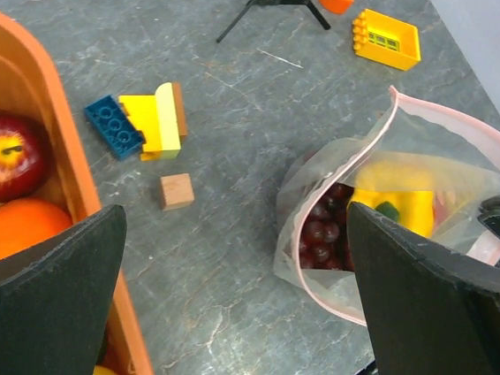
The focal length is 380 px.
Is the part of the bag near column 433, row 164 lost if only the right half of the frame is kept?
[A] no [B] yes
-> [A]
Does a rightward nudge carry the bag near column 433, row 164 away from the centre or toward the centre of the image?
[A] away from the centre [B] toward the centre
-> [A]
